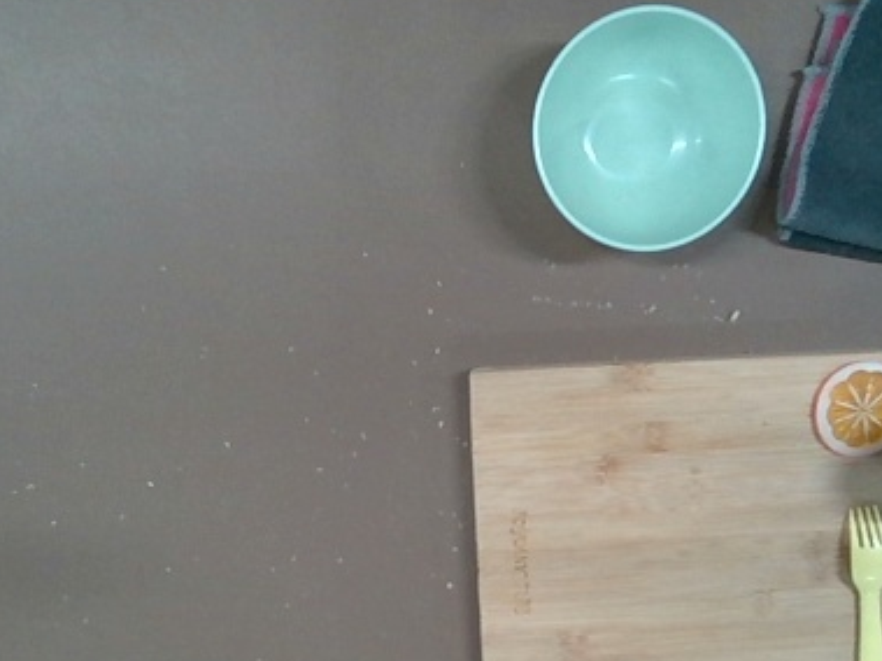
Suppose the robot wants the green bowl located at <650, 112> dead centre in its view. Should it rotate the camera right or left?
Answer: right
Taking max over x of the image's centre point and the green bowl located at <650, 112>, which would be picked, the centre or the object?
Answer: the object
